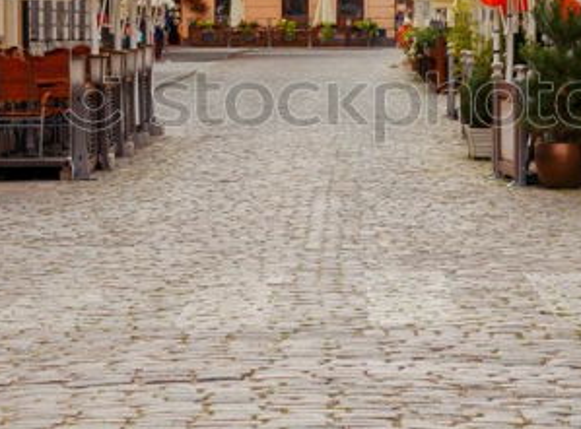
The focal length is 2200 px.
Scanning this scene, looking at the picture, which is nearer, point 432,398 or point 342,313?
point 432,398

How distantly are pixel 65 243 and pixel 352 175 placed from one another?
23.1ft

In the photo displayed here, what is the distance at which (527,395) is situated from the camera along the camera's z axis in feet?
29.0

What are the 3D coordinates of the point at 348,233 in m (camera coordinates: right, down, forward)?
(0.43, 0.14, 16.11)

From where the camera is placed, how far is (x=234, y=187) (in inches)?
817

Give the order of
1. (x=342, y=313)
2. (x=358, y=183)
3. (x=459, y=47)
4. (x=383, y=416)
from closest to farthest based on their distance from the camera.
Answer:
(x=383, y=416)
(x=342, y=313)
(x=358, y=183)
(x=459, y=47)

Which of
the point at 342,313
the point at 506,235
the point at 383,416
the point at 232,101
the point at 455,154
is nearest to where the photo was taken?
the point at 383,416

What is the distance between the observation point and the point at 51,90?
22626mm

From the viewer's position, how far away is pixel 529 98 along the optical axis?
2038 centimetres

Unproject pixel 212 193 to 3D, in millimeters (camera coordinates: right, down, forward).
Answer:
(-707, -195, 20060)

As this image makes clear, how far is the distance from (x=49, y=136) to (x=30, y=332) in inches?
552

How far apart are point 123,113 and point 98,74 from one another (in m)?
1.82

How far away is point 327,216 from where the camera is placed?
17.6 meters

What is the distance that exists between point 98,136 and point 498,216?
6898 mm

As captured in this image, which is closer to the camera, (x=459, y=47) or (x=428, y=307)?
(x=428, y=307)

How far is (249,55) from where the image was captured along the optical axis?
261ft

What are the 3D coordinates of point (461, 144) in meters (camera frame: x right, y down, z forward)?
(2.14, -0.87, 27.49)

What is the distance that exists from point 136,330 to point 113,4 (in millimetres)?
16130

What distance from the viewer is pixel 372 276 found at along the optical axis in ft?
43.3

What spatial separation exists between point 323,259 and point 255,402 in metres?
5.72

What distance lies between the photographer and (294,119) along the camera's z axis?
112ft

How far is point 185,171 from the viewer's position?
23.0 m

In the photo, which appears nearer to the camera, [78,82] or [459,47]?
[78,82]
